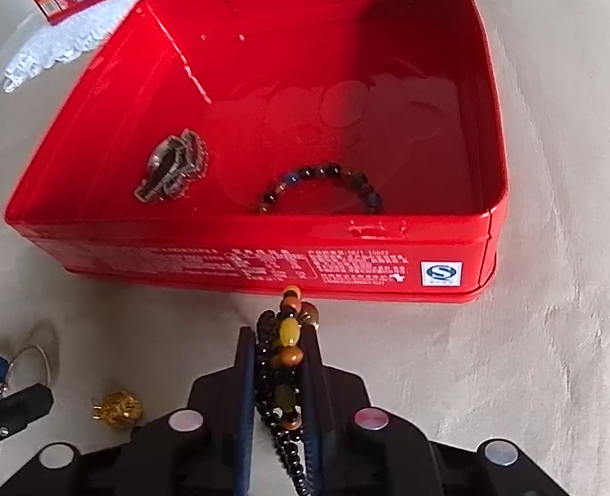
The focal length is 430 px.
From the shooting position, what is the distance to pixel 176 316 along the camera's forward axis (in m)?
0.210

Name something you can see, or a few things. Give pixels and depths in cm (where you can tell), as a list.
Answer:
- black bead necklace (287, 381)
- red tin (262, 268): 17.3 cm
- dark bead bracelet (321, 186)

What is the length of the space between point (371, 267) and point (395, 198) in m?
0.063

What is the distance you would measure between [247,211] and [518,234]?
0.141 metres

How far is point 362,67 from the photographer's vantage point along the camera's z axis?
26.3 cm

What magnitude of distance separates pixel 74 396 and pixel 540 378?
0.765 feet

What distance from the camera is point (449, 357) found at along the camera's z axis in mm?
164

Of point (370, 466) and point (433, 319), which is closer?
point (370, 466)

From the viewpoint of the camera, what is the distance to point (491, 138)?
0.142 m

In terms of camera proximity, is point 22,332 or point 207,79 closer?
point 22,332

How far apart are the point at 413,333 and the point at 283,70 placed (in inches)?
8.16

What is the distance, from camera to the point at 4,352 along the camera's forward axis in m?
0.234

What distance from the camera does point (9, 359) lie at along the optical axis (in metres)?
0.230

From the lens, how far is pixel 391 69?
0.254 metres

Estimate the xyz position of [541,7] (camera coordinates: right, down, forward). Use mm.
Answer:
(182, -176, 245)

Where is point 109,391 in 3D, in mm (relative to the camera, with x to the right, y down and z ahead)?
(-103, 78, 199)

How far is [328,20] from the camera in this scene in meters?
0.298

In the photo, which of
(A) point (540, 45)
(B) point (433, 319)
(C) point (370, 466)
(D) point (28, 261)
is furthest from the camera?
(D) point (28, 261)
